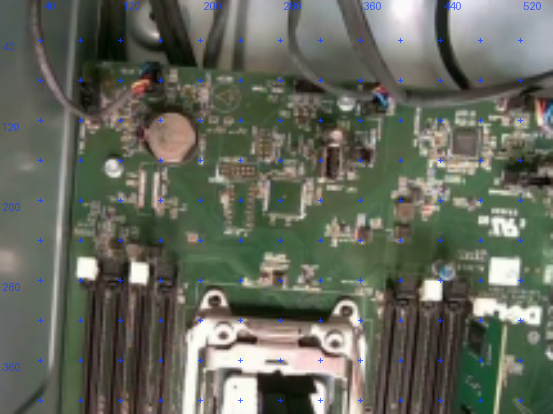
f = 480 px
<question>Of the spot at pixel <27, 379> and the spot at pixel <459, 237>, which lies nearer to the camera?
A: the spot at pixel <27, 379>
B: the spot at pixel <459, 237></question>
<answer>A</answer>
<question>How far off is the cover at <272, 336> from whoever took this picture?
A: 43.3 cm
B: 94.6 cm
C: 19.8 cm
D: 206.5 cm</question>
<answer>C</answer>
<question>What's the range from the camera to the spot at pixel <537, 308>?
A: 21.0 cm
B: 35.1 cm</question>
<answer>A</answer>
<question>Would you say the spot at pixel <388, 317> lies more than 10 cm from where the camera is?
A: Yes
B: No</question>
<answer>A</answer>
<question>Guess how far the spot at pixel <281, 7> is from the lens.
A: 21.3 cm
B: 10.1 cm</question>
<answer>A</answer>
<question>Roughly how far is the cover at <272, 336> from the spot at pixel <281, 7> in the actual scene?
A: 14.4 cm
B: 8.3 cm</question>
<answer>A</answer>
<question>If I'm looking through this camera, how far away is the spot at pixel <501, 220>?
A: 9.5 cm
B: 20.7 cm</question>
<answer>B</answer>
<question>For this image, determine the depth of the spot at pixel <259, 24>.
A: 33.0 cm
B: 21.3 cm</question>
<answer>B</answer>
